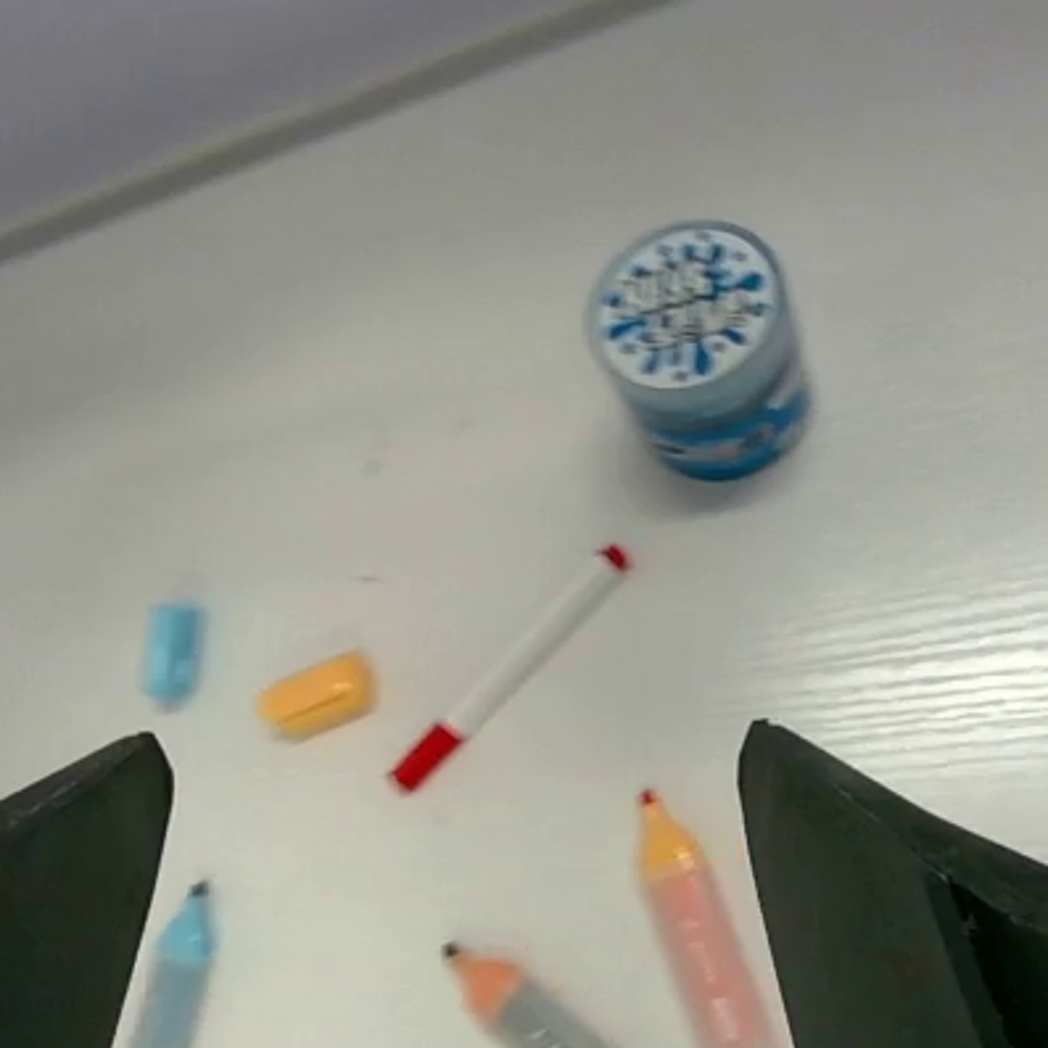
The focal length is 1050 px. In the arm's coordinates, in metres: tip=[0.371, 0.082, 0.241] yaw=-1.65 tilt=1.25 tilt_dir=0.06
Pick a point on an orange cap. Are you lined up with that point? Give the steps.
Orange cap: pixel (492, 980)
Where the gripper would land if lowered vertically: (731, 889)
Error right in the image ≈ -0.084 m
Error up in the image ≈ -0.027 m
Image right, in the arm's axes = (cos(yaw), sin(yaw)) = (cos(-1.65), sin(-1.65)) = (-0.079, -0.997)
Image up, in the arm's axes = (-sin(yaw), cos(yaw)) = (0.997, -0.079)
Move = error right * image right + error up * image up = -0.084 * (-0.079, -0.997) + (-0.027) * (0.997, -0.079) = (-0.020, 0.086) m
Goal = tip + move = (0.371, 0.082) + (-0.020, 0.086) = (0.351, 0.168) m
Length of the move = sqrt((-0.020)^2 + 0.086^2) = 0.088 m
Lined up (within 0.02 m)? 0.088 >= 0.02, so no
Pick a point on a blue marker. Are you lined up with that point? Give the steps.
Blue marker: pixel (175, 993)
Where the gripper would land if lowered vertically: (731, 889)
Error right in the image ≈ -0.219 m
Error up in the image ≈ -0.029 m
Image right, in the arm's axes = (cos(yaw), sin(yaw)) = (cos(-1.65), sin(-1.65)) = (-0.079, -0.997)
Image up, in the arm's axes = (-sin(yaw), cos(yaw)) = (0.997, -0.079)
Move = error right * image right + error up * image up = -0.219 * (-0.079, -0.997) + (-0.029) * (0.997, -0.079) = (-0.012, 0.221) m
Goal = tip + move = (0.371, 0.082) + (-0.012, 0.221) = (0.359, 0.303) m
Length of the move = sqrt((-0.012)^2 + 0.221^2) = 0.221 m
Lined up (within 0.02 m)? 0.221 >= 0.02, so no
